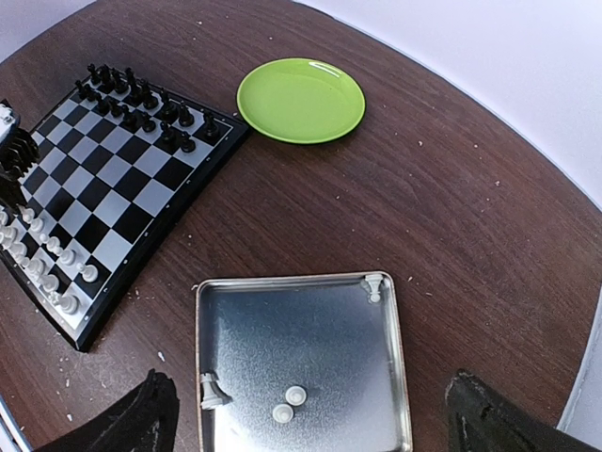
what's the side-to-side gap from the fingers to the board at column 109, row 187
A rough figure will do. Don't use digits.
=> Left: twenty centimetres.
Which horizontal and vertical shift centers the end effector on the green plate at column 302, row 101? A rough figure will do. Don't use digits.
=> Left: one centimetre, then up: seven centimetres.
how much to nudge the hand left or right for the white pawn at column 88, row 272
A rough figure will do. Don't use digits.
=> Left: nineteen centimetres.
